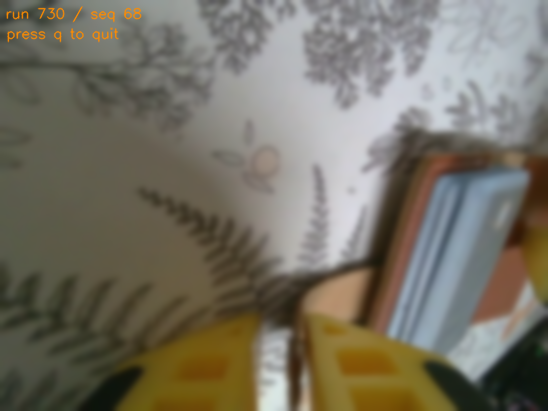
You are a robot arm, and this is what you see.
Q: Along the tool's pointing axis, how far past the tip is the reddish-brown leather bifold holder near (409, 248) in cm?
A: Approximately 2.4 cm.
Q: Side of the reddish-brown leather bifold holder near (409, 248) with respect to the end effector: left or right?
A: Right.
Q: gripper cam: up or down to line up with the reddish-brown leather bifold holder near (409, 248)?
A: Up.
